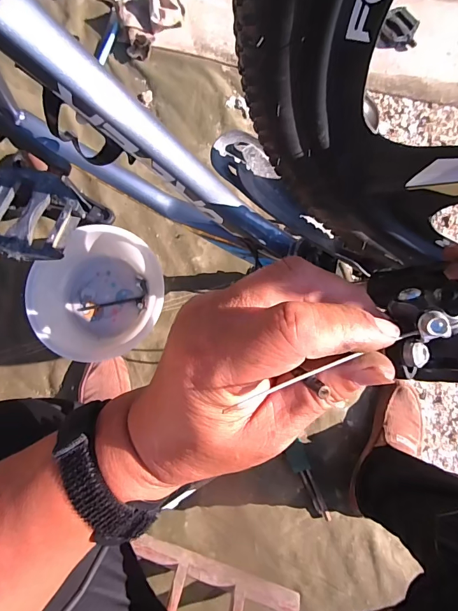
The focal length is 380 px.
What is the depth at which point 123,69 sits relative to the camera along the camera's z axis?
80.4 cm

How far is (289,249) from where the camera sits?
20.97 inches

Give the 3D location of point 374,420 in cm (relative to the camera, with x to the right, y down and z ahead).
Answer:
(26.9, 21.1, 71.3)

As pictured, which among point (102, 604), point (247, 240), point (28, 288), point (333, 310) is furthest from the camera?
point (28, 288)

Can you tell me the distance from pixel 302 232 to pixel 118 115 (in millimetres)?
230

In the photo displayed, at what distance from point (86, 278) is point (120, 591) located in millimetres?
557

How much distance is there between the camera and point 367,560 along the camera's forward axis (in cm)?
70.6

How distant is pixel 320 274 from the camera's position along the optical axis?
164 mm

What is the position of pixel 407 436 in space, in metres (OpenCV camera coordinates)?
(0.319, 0.233, 0.691)

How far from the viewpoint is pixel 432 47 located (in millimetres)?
832

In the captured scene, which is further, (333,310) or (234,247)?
(234,247)

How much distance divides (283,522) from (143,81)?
92.9 centimetres

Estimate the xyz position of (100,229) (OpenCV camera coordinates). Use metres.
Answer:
(-0.242, -0.144, 0.701)

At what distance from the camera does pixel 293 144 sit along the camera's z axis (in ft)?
0.89

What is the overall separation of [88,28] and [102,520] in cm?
97.5

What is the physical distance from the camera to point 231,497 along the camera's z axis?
728mm

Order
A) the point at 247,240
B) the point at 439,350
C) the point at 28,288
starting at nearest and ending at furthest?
the point at 439,350 → the point at 247,240 → the point at 28,288

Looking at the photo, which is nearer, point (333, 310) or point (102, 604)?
point (333, 310)

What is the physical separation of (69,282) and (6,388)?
24.5cm

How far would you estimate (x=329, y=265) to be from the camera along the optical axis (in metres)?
0.49

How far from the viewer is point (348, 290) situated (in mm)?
167

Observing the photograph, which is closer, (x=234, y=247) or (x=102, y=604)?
(x=102, y=604)

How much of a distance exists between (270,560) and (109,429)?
651 millimetres
